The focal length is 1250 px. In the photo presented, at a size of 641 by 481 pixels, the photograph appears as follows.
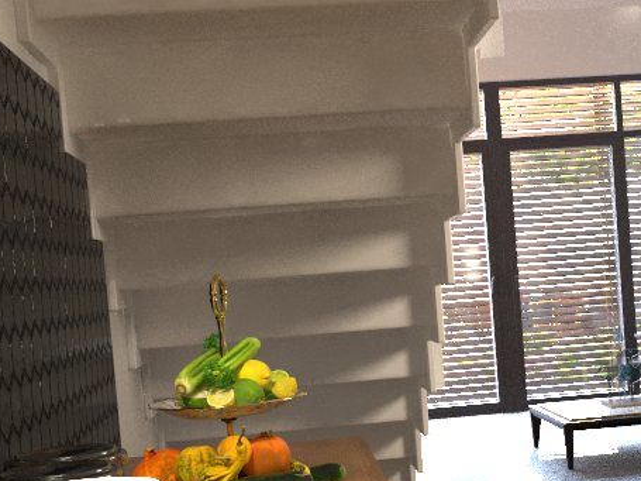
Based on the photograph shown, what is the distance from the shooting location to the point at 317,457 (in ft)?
9.24

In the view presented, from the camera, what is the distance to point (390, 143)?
304 cm

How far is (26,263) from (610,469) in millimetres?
5915

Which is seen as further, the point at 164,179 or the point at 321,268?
the point at 321,268

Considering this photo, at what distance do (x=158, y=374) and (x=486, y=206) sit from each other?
7.39 meters

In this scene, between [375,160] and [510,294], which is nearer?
[375,160]

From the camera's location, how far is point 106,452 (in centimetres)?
179

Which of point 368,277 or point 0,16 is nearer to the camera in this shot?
point 0,16

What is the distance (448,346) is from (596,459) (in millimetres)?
3210

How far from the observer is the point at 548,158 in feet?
36.4

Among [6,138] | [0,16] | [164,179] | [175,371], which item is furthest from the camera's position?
[175,371]

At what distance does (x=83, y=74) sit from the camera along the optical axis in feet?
8.96

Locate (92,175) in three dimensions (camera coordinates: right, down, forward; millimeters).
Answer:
(-529, -148, 3016)

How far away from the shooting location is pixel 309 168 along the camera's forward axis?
9.95ft

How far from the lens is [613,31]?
10959 mm

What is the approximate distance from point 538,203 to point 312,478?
9077mm

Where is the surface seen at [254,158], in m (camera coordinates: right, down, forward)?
(-0.15, -0.19, 3.03)

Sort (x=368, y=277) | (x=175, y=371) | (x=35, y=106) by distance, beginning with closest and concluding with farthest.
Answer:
(x=35, y=106)
(x=368, y=277)
(x=175, y=371)

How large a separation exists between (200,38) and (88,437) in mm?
867

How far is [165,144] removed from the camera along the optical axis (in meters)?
3.03

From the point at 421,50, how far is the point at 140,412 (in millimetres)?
1536

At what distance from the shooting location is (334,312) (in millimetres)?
3611

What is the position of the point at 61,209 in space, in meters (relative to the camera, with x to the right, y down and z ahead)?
(-0.51, -0.06, 2.57)
